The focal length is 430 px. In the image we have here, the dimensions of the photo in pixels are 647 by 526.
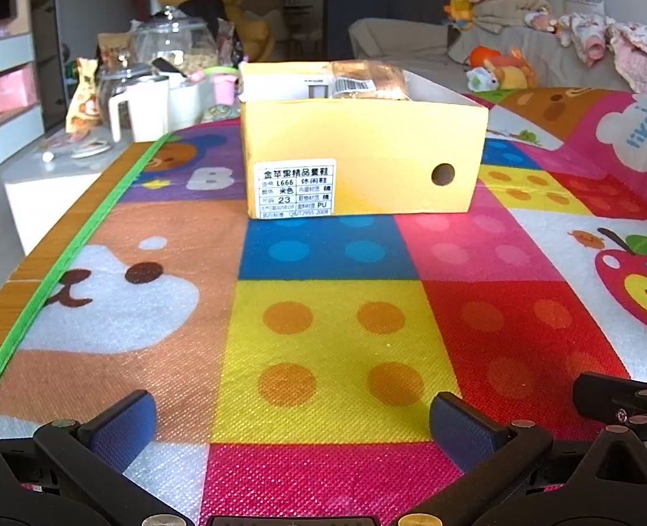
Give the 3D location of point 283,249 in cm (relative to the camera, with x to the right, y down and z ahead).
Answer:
(-2.3, -0.8, 24.9)

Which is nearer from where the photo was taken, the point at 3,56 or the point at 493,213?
the point at 493,213

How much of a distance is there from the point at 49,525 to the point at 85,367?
12.9 cm

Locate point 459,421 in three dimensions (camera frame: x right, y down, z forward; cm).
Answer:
(4.0, 4.5, 11.6)

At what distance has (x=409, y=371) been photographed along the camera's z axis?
6.86 inches

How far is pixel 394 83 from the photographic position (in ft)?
1.070

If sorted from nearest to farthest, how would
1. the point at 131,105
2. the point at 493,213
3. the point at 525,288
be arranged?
the point at 525,288 < the point at 493,213 < the point at 131,105

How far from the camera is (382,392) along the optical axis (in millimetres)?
164

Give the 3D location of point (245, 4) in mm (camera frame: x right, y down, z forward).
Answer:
(-665, -2377, 3457)

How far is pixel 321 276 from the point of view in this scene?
0.747 feet

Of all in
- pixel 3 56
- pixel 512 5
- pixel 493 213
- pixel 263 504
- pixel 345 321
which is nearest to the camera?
pixel 263 504

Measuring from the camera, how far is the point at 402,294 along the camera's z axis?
0.219 m

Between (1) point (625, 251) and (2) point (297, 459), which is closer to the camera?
(2) point (297, 459)

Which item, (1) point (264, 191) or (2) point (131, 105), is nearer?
(1) point (264, 191)

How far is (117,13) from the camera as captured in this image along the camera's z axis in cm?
353.4

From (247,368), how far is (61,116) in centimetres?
349.8

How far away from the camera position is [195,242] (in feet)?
0.835

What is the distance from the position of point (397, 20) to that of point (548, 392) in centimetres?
256.4

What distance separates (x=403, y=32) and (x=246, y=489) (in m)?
2.510

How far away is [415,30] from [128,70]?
71.44 inches

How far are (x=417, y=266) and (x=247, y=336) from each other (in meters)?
0.105

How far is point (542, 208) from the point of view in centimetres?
32.6

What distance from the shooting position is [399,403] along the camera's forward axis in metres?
0.160
